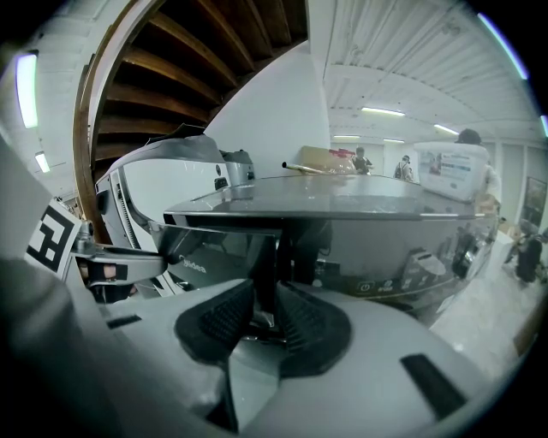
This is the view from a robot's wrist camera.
The spot at (223, 181): less than 1.3 meters from camera?
Options: No | Yes

Yes

What distance separates the spot at (231, 132) from the camera?
Options: 0.30 meters | 1.29 meters | 0.62 meters | 2.67 meters

1.29 meters

Camera-wise, the spot at (206, 127) or the spot at (186, 199), which is closer?
Options: the spot at (186, 199) | the spot at (206, 127)

the spot at (186, 199)

is the spot at (331, 107) closer than 1.7 meters to the camera
Options: No | Yes

No

How far into the scene is the spot at (274, 207), counting from the camera?
Options: 0.13 meters | 0.06 meters | 0.09 meters | 0.04 meters

0.13 meters

Could you estimate how far the spot at (380, 164) is from the camera?
Options: 2.21 meters | 3.66 meters

3.66 meters

How far from the spot at (331, 107) is the spot at (186, 199)?
Options: 1.33 meters | 2.68 meters | 1.89 meters | 3.81 meters

3.81 meters

